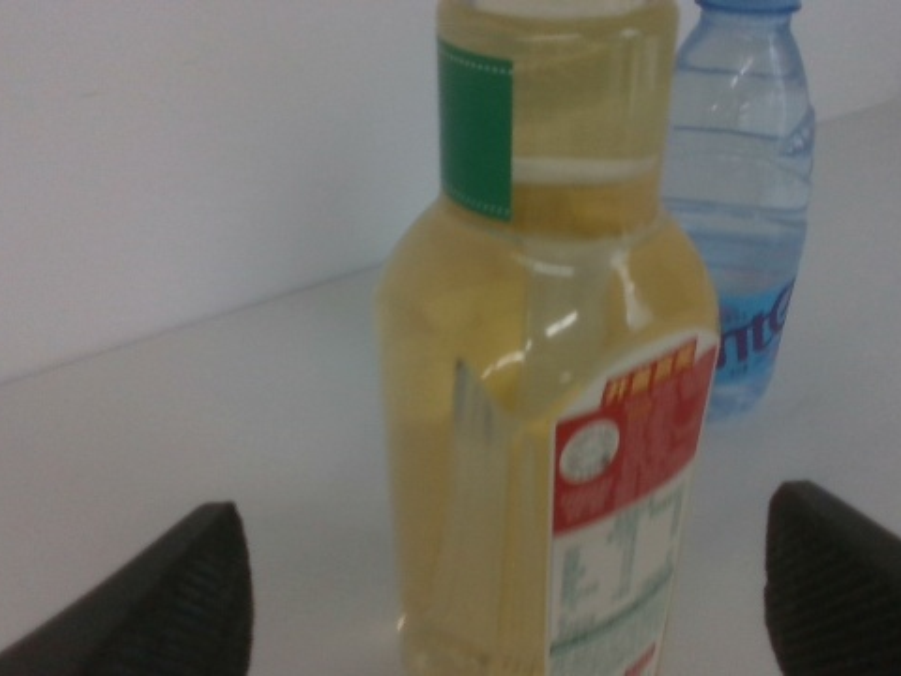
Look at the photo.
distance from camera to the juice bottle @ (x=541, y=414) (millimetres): 167
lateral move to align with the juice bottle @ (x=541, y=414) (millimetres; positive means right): +7
